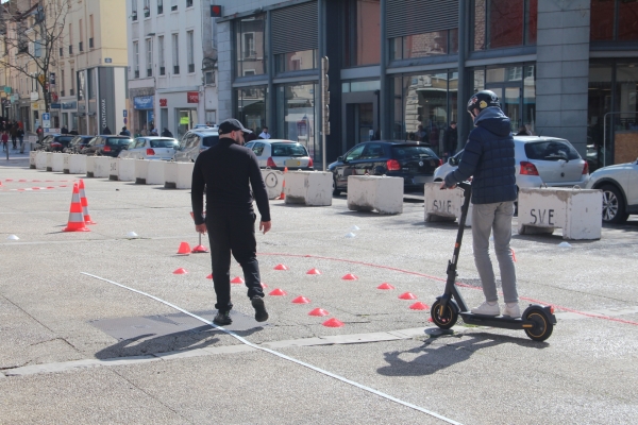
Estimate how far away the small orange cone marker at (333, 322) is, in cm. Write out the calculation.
Opposite edges: (322, 323), (344, 324)
Actual size parallel to the image plane ~ 19.0 cm
Size in the image = sqrt((344 - 322)**2 + (324 - 323)**2) = 22 px
Focal length ~ 850 px
Depth = focal length * actual size / size in the image = 850 * 19.0 / 22 = 734.1 cm
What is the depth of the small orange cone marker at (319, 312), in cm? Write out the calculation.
Opposite edges: (308, 312), (328, 314)
Actual size parallel to the image plane ~ 18.2 cm
Size in the image = sqrt((328 - 308)**2 + (314 - 312)**2) = 20 px
Depth = focal length * actual size / size in the image = 850 * 18.2 / 20 = 773.5 cm
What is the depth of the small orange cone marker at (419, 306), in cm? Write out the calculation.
Opposite edges: (409, 306), (429, 307)
Actual size parallel to the image plane ~ 18.8 cm
Size in the image = sqrt((429 - 409)**2 + (307 - 306)**2) = 20 px
Depth = focal length * actual size / size in the image = 850 * 18.8 / 20 = 799.0 cm
